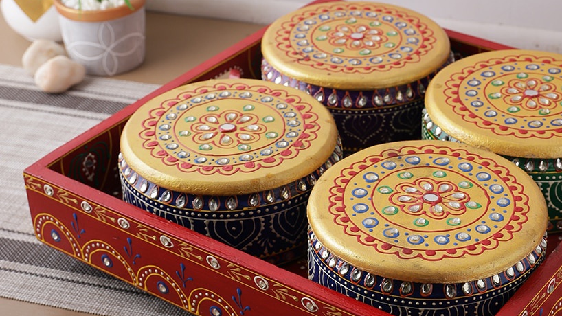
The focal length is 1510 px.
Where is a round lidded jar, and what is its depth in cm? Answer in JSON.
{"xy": [427, 232], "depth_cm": 67.0}
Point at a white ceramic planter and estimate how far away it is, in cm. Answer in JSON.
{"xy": [104, 36], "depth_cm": 98.1}
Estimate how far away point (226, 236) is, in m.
0.713
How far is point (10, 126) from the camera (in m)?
0.924
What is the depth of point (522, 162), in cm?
74.0
